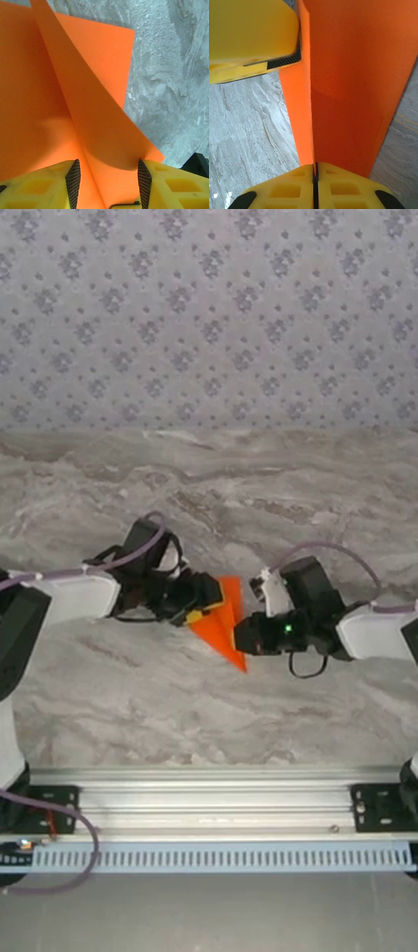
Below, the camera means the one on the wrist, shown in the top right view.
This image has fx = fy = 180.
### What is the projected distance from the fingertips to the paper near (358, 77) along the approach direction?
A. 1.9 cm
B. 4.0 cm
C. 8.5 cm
A

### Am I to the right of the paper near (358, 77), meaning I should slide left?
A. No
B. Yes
A

